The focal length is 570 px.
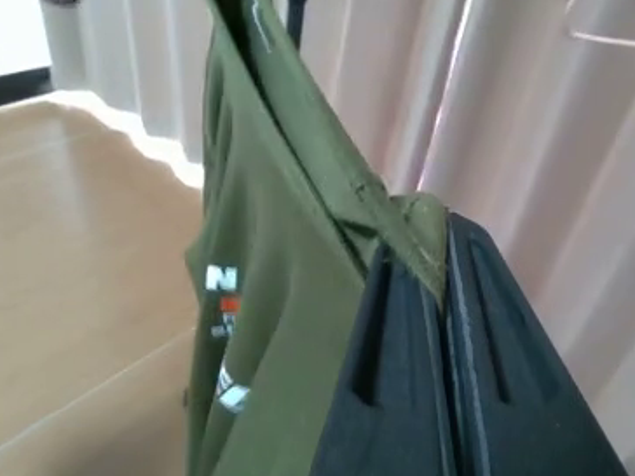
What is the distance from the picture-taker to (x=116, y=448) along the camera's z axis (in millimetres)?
1081

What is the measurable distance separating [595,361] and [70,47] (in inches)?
60.18

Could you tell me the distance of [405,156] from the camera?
1.068m

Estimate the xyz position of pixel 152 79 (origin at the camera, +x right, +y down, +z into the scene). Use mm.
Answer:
(-396, -389, 1470)

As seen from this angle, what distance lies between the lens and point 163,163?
1642 millimetres

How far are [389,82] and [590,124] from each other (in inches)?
13.66

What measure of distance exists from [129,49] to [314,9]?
60.7 centimetres

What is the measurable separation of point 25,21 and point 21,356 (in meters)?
1.182

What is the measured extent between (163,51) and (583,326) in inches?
43.57

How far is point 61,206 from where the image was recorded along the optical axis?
5.095 feet

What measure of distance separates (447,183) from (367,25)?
12.23 inches

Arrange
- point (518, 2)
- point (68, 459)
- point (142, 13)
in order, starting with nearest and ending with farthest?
point (518, 2)
point (68, 459)
point (142, 13)

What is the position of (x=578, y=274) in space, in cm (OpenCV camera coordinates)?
(45.6, 6.3, 94.6)

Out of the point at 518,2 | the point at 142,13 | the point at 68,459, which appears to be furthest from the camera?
the point at 142,13

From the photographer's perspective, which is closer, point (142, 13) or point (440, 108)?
point (440, 108)

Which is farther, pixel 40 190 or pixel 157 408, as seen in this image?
pixel 40 190

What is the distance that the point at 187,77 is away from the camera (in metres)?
1.411

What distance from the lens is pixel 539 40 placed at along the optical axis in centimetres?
79.7

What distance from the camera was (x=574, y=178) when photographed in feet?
2.826

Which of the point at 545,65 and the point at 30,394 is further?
the point at 30,394

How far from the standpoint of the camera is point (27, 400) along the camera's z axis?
115.2cm

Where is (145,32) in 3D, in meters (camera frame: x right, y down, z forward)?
(-0.389, -0.475, 1.387)

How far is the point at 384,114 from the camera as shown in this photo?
3.386 ft
